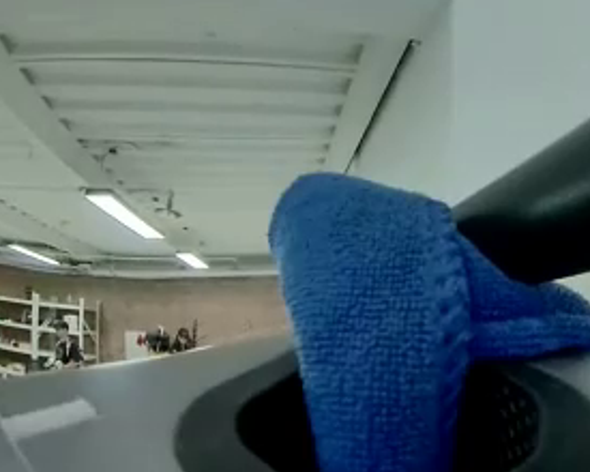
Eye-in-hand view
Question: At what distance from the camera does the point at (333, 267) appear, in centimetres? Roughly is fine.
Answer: 8 cm.

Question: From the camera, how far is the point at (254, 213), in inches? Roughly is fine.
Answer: Roughly 142 in from the viewpoint.

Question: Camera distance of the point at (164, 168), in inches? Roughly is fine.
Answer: Roughly 101 in.

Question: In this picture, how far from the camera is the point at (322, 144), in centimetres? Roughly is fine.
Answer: Approximately 223 cm.

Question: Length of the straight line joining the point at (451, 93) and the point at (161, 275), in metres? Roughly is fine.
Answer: That's roughly 5.57 m.

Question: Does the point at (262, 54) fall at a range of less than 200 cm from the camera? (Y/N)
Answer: Y

